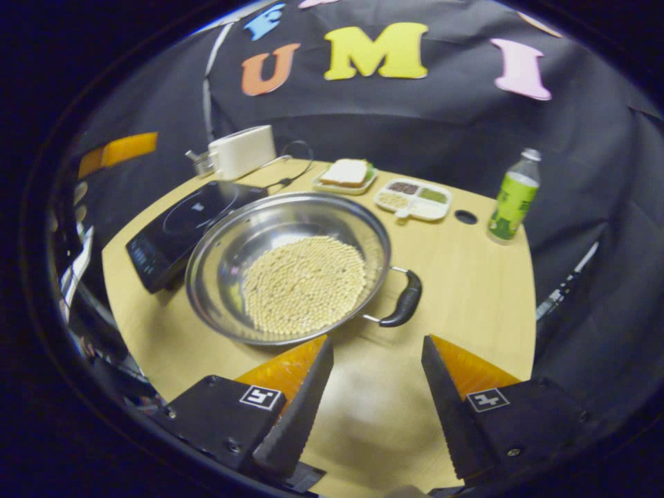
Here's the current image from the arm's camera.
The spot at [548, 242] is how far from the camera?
492 mm
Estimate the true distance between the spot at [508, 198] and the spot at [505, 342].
260 mm
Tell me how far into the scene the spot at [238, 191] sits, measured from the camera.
476 mm
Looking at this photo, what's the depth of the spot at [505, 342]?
193 mm
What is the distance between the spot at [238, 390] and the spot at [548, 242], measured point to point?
895 mm
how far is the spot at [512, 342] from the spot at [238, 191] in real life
605 mm
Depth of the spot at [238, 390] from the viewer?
71 mm
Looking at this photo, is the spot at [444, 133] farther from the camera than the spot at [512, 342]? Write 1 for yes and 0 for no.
1
